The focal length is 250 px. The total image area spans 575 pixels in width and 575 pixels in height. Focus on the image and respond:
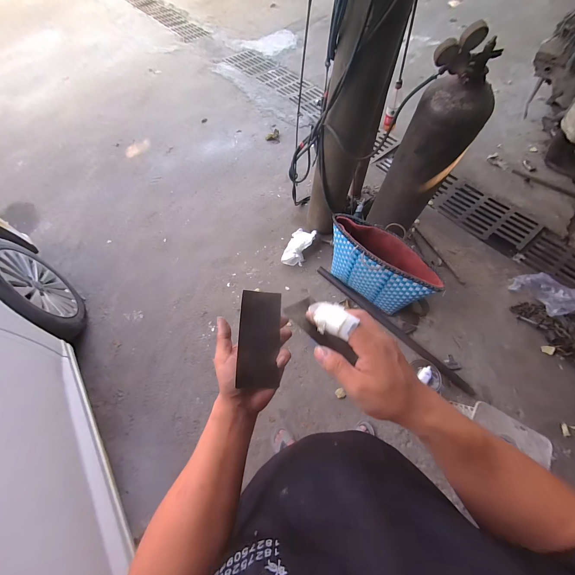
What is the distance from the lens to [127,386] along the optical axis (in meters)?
1.348

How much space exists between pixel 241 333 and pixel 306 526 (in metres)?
0.204

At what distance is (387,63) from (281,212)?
3.517ft

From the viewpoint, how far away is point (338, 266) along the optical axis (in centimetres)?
144.5

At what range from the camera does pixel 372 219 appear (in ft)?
4.926

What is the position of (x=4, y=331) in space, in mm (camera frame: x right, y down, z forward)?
(-1031, 160, 919)

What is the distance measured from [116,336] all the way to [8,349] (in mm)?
597

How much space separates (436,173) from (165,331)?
5.215 ft

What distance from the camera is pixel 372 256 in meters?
1.219

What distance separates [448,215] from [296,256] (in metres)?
1.218

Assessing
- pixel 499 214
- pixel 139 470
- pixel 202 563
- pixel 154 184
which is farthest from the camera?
pixel 154 184

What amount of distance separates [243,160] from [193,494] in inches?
92.49

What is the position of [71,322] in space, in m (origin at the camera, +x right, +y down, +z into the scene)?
(-1.208, 0.197, 1.413)

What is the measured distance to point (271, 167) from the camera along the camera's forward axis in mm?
2116

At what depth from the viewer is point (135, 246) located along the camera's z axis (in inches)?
70.95

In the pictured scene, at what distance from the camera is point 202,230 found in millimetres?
1833

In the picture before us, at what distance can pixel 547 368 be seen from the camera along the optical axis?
134.8 centimetres

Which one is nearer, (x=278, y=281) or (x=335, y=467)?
(x=335, y=467)

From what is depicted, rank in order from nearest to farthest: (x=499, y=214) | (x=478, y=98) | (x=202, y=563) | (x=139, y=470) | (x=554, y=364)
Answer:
(x=202, y=563)
(x=478, y=98)
(x=139, y=470)
(x=554, y=364)
(x=499, y=214)

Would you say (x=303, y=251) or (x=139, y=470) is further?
(x=303, y=251)

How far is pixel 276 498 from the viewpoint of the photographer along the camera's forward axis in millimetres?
287

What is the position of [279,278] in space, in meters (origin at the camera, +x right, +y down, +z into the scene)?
(-0.053, -0.056, 1.594)

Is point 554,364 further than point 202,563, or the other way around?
point 554,364
